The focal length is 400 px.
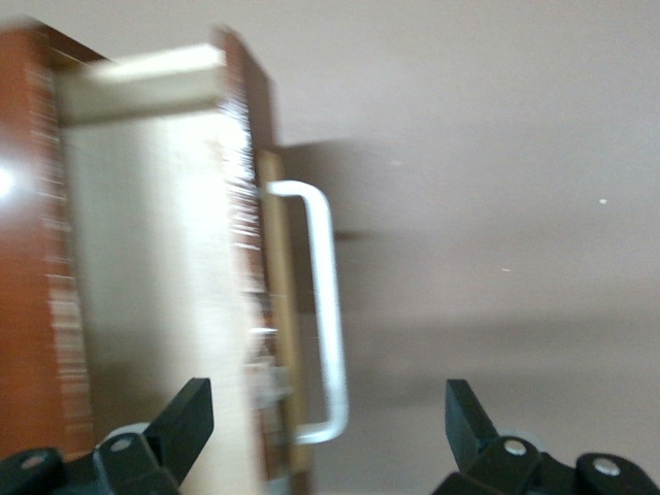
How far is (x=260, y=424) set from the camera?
8.62 inches

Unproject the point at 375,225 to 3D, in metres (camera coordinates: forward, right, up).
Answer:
(0.385, 0.041, 0.026)

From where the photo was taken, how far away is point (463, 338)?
0.379 m

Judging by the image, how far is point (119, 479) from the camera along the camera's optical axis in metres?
0.089

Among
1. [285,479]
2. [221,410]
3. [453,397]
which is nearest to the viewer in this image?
[453,397]

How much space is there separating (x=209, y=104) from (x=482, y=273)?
273mm

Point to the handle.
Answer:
(326,309)

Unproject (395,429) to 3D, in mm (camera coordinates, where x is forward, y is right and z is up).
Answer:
(396, 62, -176)

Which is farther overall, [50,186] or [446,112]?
[446,112]

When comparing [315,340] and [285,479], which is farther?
[315,340]

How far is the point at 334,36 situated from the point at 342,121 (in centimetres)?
8.1

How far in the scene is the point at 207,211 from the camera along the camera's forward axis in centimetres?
27.7

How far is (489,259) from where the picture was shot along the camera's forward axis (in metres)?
0.370

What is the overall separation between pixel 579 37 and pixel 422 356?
318 mm

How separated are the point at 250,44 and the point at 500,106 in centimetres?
24.8

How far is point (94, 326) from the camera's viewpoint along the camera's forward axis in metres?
0.262

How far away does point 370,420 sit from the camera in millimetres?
399

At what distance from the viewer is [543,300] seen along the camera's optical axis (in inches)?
14.35
